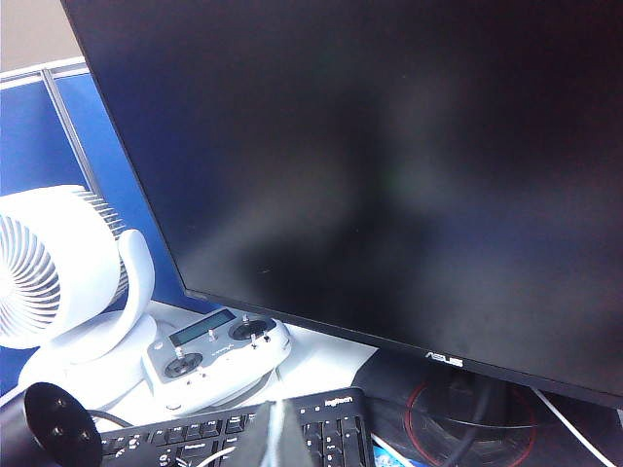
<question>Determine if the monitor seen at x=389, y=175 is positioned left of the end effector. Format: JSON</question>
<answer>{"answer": false}</answer>
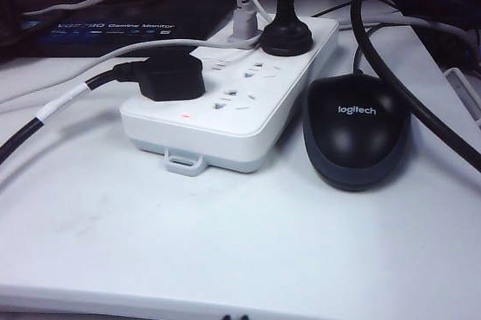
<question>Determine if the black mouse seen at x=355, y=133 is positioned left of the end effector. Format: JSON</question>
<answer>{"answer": false}</answer>
